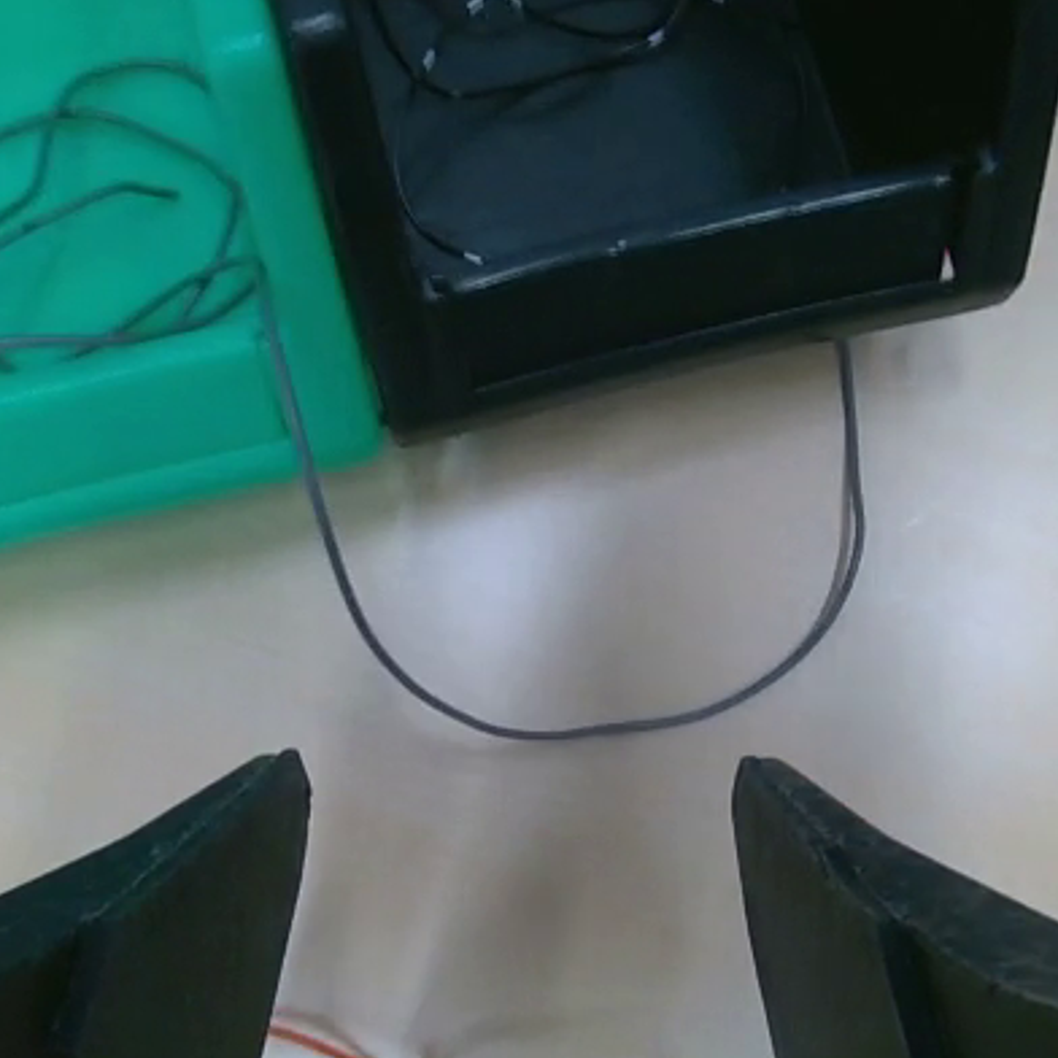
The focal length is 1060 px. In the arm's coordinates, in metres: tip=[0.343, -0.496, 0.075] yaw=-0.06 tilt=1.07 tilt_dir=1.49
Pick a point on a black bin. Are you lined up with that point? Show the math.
Black bin: pixel (732, 171)
Going straight down, the gripper lands at: (519, 797)
Error right in the picture ≈ 0.044 m
Error up in the picture ≈ 0.131 m
Picture right, in the arm's axes = (cos(yaw), sin(yaw)) = (cos(-0.06), sin(-0.06)) = (0.998, -0.060)
Picture up, in the arm's axes = (-sin(yaw), cos(yaw)) = (0.060, 0.998)
Move = error right × picture right + error up × picture up = 0.044 × (0.998, -0.060) + 0.131 × (0.060, 0.998) = (0.052, 0.128) m
Target = tip + move = (0.343, -0.496) + (0.052, 0.128) = (0.395, -0.368) m
Distance to move = √(0.052² + 0.128²) = 0.138 m
Lined up (within 0.02 m)? 0.138 ≥ 0.02, so no
